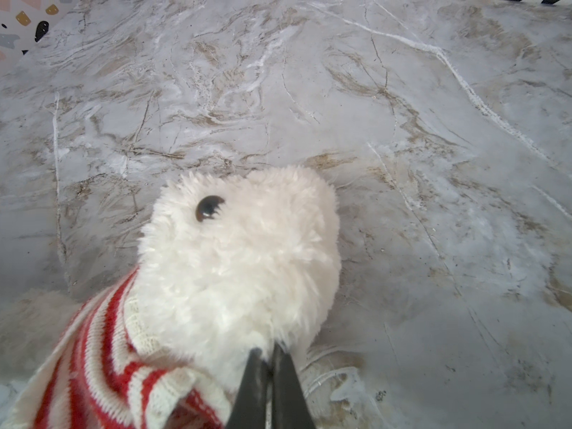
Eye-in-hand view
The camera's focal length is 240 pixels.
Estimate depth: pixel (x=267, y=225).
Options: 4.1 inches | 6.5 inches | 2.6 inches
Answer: 4.1 inches
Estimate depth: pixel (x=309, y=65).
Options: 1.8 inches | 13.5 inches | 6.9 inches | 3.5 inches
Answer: 13.5 inches
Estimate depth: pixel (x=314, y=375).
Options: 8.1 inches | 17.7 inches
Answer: 8.1 inches
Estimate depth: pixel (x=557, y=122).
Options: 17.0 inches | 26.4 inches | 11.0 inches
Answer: 11.0 inches
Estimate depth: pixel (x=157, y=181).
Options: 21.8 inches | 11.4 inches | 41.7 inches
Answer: 11.4 inches
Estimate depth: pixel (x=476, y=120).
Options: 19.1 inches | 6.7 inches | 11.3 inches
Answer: 11.3 inches
